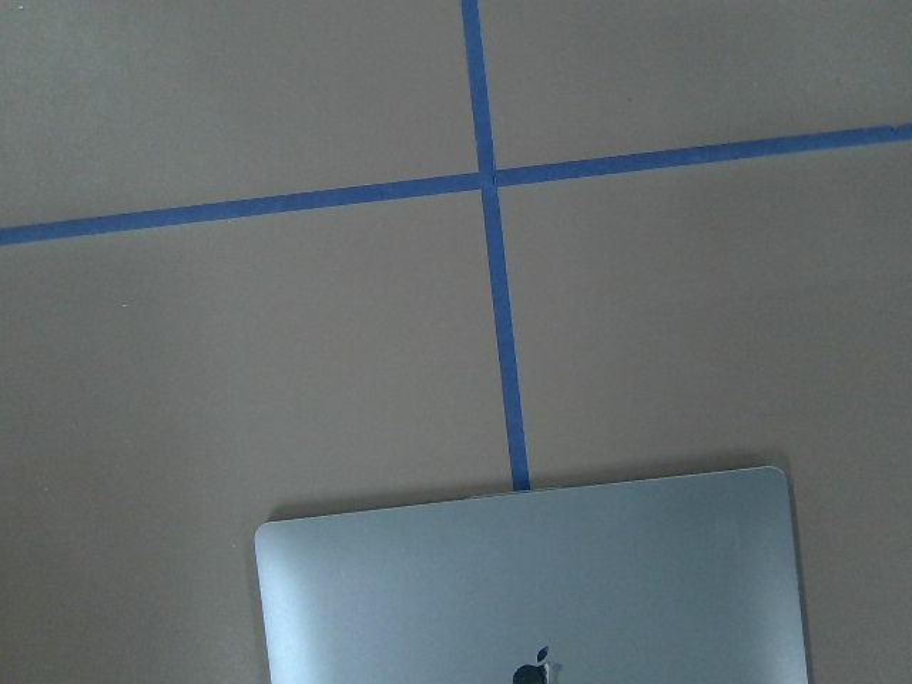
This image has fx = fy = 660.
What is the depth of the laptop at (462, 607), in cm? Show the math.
True size ≈ 30.7 cm
Edge pixels: (265, 628), (796, 574)
Apparent size = √((796 - 265)² + (628 - 574)²) = 534 px
Distance = focal length · true size / apparent size = 660 · 30.7 / 534 = 37.9 cm
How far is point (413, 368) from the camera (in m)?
0.390
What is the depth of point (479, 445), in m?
0.389
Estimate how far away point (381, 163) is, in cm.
38.8
